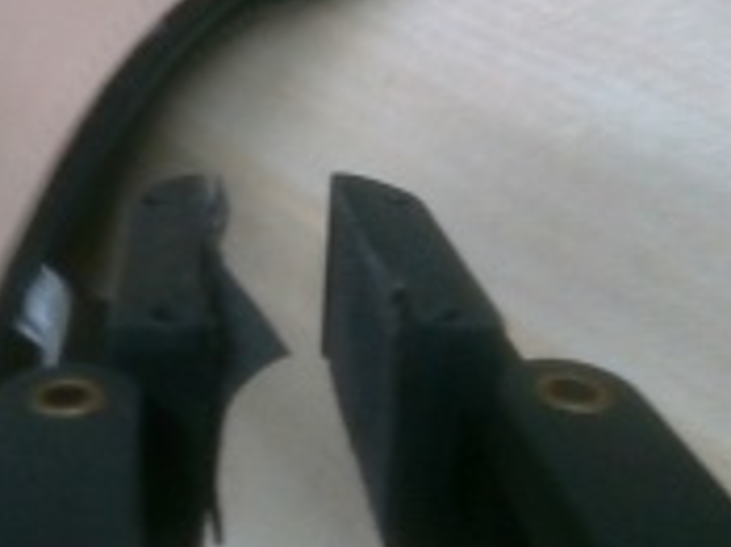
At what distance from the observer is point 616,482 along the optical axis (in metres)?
0.065

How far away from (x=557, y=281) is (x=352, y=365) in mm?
54

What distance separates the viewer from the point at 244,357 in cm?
14.7

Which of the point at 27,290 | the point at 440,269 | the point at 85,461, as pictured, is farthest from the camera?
the point at 27,290

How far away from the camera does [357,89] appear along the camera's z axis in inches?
5.77

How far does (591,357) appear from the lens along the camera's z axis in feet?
0.452

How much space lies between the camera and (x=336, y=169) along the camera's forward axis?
147mm

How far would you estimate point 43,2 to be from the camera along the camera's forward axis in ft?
0.467

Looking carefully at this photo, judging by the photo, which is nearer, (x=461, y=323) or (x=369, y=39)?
(x=461, y=323)

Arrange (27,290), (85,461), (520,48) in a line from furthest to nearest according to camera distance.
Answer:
(520,48)
(27,290)
(85,461)

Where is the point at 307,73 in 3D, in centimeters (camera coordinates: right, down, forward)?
(-1.0, -3.3, 14.8)

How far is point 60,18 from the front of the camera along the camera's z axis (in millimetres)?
141

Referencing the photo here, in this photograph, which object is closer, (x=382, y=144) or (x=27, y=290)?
(x=27, y=290)

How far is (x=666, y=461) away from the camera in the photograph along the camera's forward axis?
68 mm

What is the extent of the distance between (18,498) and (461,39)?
0.106m

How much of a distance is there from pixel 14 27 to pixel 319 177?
0.057m

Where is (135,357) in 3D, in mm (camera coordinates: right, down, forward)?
(-19, 7, 76)

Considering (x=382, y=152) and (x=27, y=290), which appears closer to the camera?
(x=27, y=290)

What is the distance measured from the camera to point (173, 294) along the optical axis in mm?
81

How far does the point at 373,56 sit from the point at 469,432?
8.3 centimetres

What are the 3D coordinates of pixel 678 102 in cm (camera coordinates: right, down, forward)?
(4.3, -2.5, 13.7)

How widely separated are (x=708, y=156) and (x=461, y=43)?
0.125ft

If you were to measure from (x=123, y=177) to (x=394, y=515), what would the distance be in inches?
3.66
